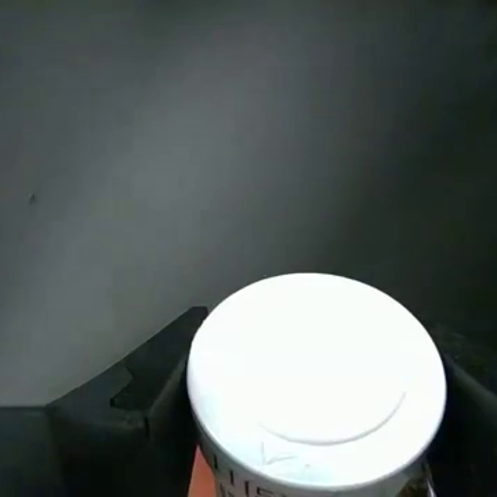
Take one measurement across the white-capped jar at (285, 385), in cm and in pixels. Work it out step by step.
Actual span ≈ 4.4 cm
Edges: (188, 385), (445, 385)
Apparent span = 445 - 188 = 257 px
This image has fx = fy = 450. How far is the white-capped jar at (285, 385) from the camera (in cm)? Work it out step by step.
Distance from the camera = focal length × actual span / apparent span = 450 × 4.4 / 257 = 7.7 cm
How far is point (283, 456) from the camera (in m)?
0.070
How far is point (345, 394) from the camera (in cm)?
7.6
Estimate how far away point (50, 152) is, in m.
0.209
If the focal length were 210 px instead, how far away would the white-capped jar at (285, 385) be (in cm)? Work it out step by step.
Distance from the camera = focal length × actual span / apparent span = 210 × 4.4 / 257 = 3.6 cm
